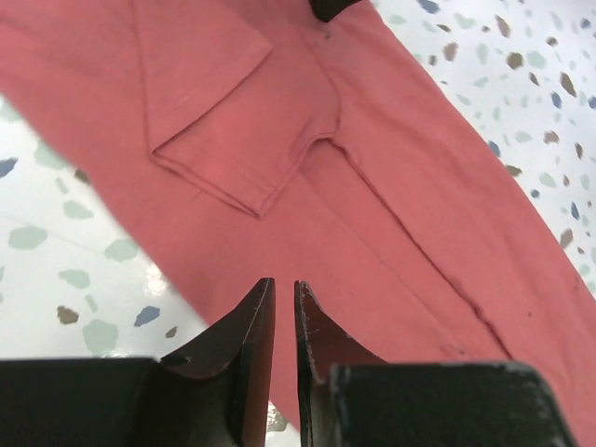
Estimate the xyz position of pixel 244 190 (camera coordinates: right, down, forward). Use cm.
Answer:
(-4.0, -2.4, 24.4)

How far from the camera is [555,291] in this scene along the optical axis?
1.043ft

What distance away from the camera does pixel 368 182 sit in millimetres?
274

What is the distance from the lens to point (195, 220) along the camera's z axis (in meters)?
0.23

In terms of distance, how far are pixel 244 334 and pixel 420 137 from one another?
24.7 cm

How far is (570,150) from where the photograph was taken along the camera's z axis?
34.6cm

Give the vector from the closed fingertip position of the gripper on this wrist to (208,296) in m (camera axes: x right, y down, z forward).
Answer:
(-0.053, 0.020, 0.082)

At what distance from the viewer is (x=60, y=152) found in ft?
0.70

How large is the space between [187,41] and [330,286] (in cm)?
19.2

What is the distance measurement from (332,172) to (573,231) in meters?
0.24

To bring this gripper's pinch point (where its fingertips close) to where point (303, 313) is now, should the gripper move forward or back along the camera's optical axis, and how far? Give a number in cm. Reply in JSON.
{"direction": "back", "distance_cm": 4.6}

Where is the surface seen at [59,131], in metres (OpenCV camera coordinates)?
(-0.146, -0.056, 0.214)

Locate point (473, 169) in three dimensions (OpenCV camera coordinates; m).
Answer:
(0.144, -0.048, 0.307)

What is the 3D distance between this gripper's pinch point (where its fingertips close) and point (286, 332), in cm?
10.5

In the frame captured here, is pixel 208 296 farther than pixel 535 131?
No

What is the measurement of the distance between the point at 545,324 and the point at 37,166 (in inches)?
15.61

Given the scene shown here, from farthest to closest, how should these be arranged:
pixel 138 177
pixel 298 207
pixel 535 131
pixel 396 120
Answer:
pixel 535 131, pixel 396 120, pixel 298 207, pixel 138 177

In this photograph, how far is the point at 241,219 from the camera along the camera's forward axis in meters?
0.24

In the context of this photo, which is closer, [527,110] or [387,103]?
[387,103]

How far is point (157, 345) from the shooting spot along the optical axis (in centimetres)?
21.8

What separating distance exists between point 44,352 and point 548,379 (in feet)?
1.22

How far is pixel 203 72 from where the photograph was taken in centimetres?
24.1

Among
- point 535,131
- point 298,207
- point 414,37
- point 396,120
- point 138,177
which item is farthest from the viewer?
point 535,131

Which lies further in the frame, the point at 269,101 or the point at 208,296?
the point at 269,101

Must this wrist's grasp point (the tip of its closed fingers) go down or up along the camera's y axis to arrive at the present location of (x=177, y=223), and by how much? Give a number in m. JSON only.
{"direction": "up", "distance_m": 0.026}

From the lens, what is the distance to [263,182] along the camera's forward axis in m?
0.25

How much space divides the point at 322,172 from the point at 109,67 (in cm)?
15.4
